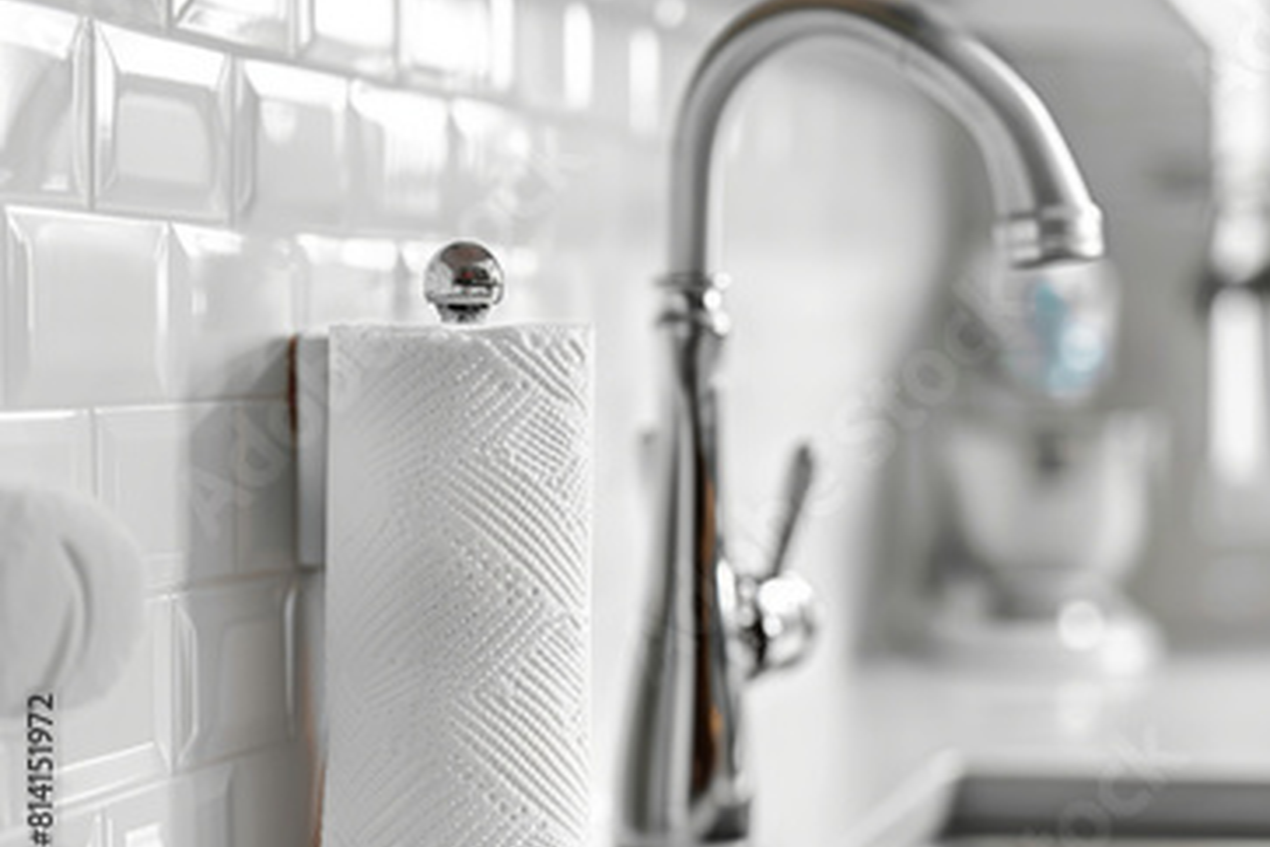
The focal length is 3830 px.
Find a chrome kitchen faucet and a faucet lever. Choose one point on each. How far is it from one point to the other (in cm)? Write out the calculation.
Chrome kitchen faucet: at (690, 533), depth ≈ 190.9 cm
Faucet lever: at (792, 505), depth ≈ 196.3 cm
Gap across the image ≈ 5.1 cm
Depth gap = 196.3 - 190.9 = 5.4 cm
Straight-line distance = √(gap across the image² + depth gap²) = √(5.1² + 5.4²) = 7.4 cm
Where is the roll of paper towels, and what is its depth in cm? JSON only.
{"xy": [456, 635], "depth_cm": 153.6}
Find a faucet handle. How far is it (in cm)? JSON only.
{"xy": [778, 589], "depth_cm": 194.5}
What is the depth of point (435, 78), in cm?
179.7
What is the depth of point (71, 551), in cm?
139.6
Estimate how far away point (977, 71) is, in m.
1.74
